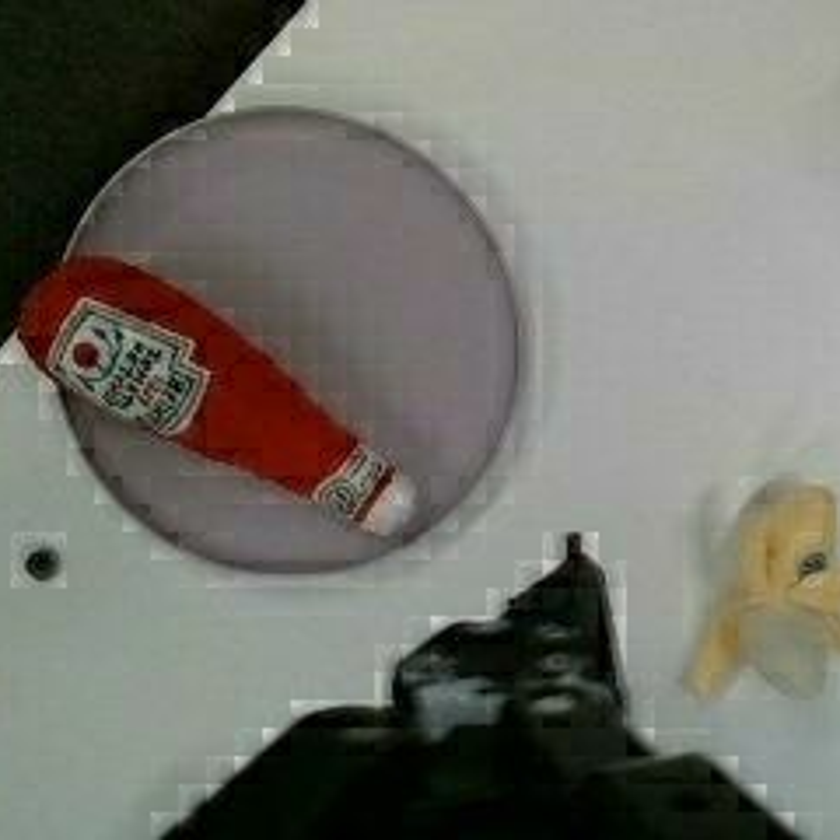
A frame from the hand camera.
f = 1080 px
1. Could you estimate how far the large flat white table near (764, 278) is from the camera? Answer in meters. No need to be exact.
0.61
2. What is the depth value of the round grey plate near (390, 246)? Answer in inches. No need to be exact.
24
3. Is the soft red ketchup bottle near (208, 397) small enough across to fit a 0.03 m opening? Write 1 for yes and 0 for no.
0
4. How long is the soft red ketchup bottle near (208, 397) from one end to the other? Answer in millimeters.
208
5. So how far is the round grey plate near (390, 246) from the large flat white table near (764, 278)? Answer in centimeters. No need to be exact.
21
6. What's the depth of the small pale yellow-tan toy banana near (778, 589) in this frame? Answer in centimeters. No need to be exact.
60
